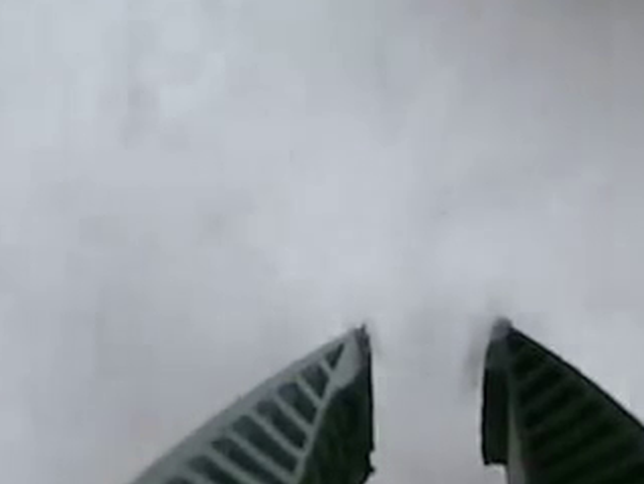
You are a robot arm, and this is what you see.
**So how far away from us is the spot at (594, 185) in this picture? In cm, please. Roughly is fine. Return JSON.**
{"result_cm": 14}

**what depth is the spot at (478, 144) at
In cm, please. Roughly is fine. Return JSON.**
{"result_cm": 15}

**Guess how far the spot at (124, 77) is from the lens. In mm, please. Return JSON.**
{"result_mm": 187}

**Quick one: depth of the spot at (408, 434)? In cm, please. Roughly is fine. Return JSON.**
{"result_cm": 15}

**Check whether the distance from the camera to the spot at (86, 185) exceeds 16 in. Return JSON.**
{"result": false}

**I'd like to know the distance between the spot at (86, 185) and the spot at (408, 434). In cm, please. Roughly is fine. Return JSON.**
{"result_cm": 8}

